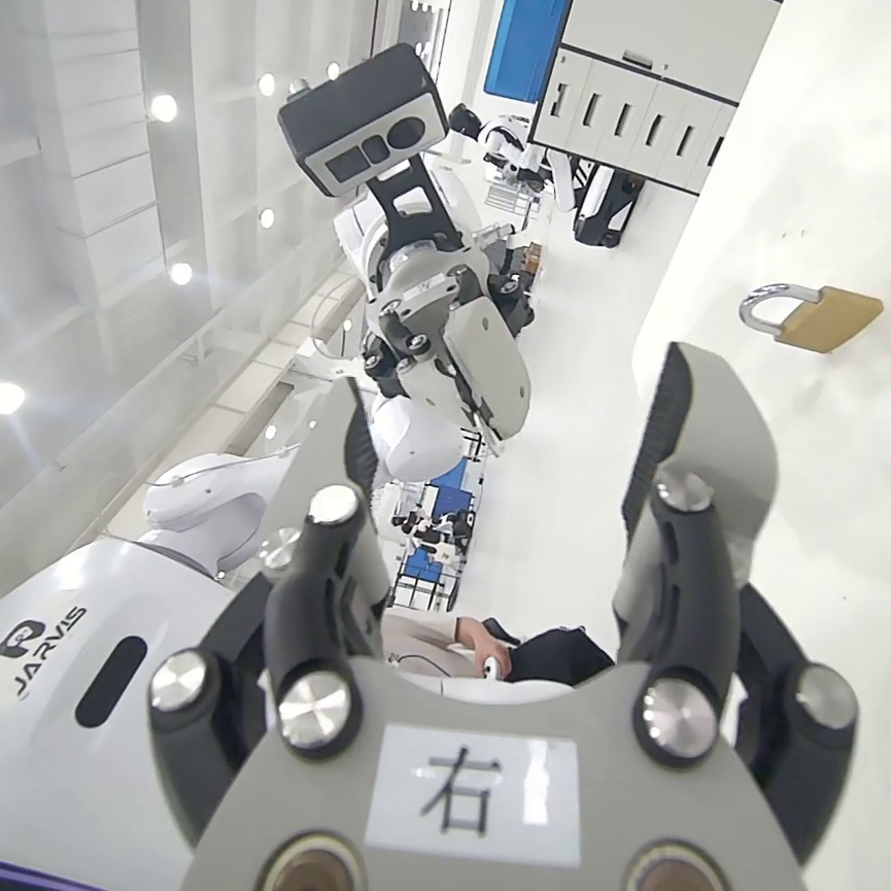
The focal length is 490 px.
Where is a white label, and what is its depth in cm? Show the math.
Location: (452, 792)
Opposite edges: (374, 786), (579, 804)
Span in pixels = sqrt((579 - 374)**2 + (804 - 786)**2) = 206 px
True span ~ 2.2 cm
Distance from the camera = focal length * true span / span in pixels = 490 * 2.2 / 206 = 5.2 cm
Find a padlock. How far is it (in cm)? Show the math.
Location: (831, 316)
Opposite edges: (743, 299), (862, 328)
Span in pixels = sqrt((862 - 743)**2 + (328 - 299)**2) = 122 px
True span ~ 6.4 cm
Distance from the camera = focal length * true span / span in pixels = 490 * 6.4 / 122 = 25.7 cm
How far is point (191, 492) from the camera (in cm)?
59.3
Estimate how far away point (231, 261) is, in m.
4.740
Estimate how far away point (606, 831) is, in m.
0.049
